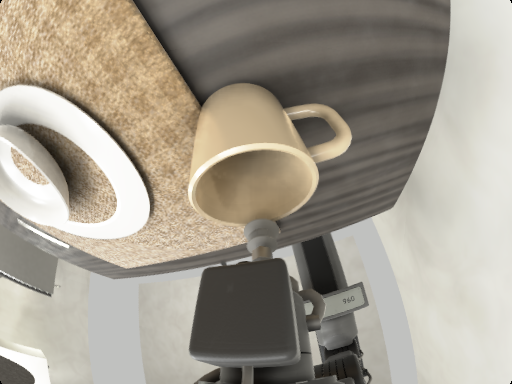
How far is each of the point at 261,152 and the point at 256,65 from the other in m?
0.082

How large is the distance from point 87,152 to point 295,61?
0.209 meters

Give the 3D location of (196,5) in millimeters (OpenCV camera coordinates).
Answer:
(-40, -124, 80)

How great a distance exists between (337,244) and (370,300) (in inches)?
46.31

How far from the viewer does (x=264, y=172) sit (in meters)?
0.169

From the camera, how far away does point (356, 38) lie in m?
0.108

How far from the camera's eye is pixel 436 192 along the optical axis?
25.38 inches

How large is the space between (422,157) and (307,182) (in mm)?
998

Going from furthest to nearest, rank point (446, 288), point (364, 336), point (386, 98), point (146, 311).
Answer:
point (146, 311)
point (364, 336)
point (446, 288)
point (386, 98)

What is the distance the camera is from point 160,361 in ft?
8.911

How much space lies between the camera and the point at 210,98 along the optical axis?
13.3 cm

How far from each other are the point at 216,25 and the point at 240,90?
54mm

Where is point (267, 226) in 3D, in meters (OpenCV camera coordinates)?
(0.008, 0.023, 0.125)

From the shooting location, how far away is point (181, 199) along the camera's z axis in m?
0.226

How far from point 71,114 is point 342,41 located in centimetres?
23.4

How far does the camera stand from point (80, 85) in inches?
3.46

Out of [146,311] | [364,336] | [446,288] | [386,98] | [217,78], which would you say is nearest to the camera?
[217,78]

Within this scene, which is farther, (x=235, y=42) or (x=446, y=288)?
(x=446, y=288)

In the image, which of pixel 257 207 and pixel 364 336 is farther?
pixel 364 336

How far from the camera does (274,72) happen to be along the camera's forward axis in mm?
133

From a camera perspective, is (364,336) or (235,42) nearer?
(235,42)

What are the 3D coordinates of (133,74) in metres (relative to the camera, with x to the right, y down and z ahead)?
(-0.088, -0.084, 0.100)

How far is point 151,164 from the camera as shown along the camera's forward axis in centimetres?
17.2
